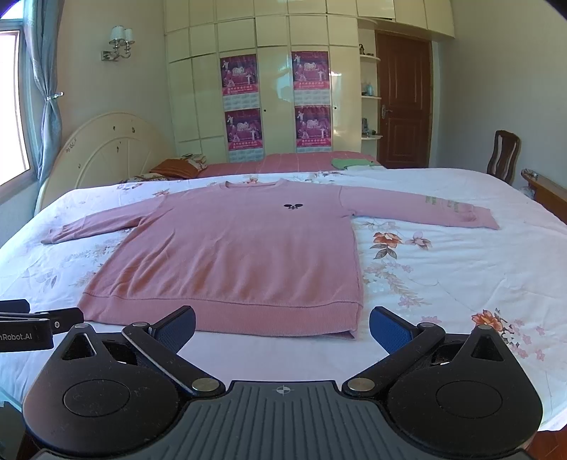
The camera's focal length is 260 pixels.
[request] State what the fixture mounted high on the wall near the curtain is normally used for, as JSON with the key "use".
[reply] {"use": "lighting the room"}
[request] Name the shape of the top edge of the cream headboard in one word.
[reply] Curved
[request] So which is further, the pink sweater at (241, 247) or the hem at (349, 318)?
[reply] pink sweater
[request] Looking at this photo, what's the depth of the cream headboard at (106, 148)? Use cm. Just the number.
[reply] 142.4
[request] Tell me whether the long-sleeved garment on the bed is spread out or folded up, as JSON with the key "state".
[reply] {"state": "spread out"}
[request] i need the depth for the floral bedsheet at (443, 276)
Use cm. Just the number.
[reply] 32.1
